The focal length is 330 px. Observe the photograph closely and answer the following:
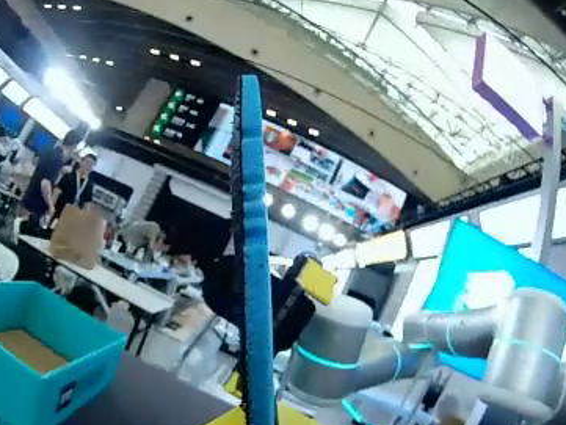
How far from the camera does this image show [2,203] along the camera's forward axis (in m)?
4.096

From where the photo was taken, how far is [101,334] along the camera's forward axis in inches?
25.85

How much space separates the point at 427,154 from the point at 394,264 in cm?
223.1

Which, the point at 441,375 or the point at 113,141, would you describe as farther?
the point at 113,141

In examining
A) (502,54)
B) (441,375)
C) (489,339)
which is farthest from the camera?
(441,375)

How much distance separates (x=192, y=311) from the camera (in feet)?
12.205

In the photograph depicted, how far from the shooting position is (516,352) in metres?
0.339

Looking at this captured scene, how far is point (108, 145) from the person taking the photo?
6538 millimetres

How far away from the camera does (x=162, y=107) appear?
21.683 ft

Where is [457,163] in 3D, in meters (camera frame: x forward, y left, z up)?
(5.689, -3.290, 1.055)

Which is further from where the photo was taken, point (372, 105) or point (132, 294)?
point (372, 105)

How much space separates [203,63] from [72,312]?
6519mm

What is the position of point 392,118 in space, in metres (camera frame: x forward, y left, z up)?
(5.776, -2.014, 1.803)

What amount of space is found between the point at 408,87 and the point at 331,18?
1.724m

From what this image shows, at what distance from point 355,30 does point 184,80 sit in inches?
148.24

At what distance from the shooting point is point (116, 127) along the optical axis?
6.502 metres

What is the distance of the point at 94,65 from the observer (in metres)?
6.249
